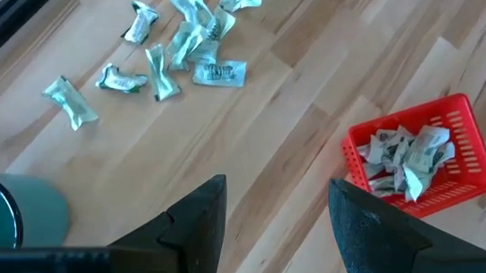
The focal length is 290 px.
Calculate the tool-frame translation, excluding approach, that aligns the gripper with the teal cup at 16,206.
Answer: 20 centimetres to the left / 7 centimetres down
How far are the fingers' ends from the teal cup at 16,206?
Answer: 23 centimetres
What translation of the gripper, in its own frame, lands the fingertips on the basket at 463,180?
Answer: 24 centimetres to the right / 11 centimetres down / 22 centimetres forward
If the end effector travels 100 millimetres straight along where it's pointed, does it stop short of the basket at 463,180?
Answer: yes
